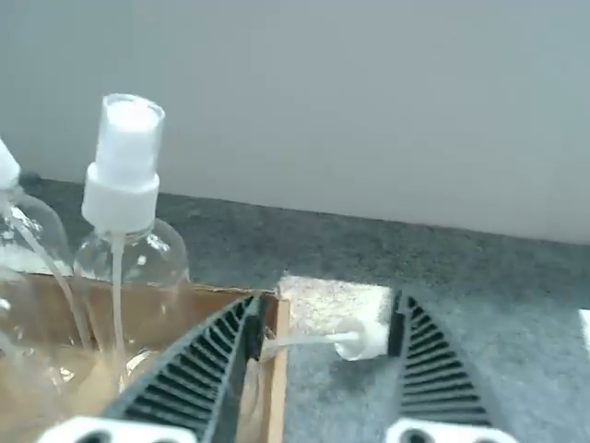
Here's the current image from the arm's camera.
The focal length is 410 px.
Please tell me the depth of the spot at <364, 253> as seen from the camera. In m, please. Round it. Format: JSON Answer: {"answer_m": 0.33}
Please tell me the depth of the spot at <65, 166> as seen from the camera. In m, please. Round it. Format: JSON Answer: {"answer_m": 0.38}
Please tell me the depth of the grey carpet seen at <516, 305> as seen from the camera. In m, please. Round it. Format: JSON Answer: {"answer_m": 0.29}
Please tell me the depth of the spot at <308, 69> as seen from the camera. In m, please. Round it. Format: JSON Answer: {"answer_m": 0.32}
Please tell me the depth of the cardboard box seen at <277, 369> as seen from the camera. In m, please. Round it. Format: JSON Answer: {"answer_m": 0.18}
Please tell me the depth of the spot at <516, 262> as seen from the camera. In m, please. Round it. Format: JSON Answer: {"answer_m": 0.34}
